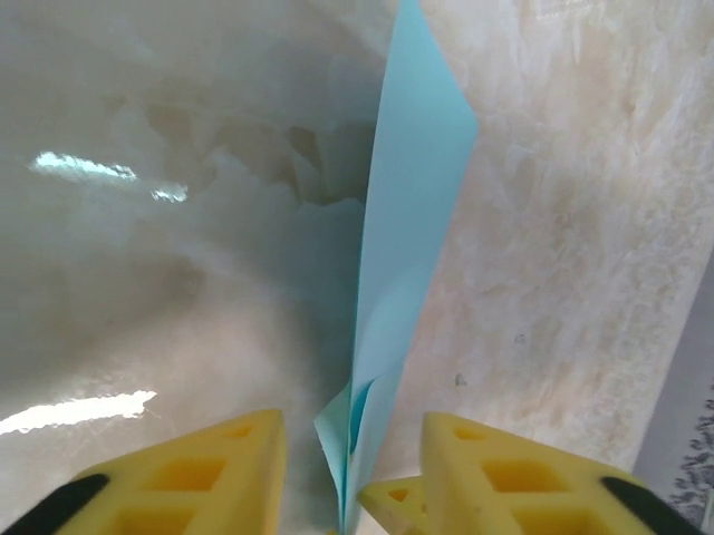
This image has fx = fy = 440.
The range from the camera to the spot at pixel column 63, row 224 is 9 centimeters.
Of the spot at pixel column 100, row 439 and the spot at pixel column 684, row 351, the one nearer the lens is the spot at pixel column 100, row 439.
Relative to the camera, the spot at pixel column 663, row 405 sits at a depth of 61 centimeters.
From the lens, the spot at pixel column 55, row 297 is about 9 centimeters away.
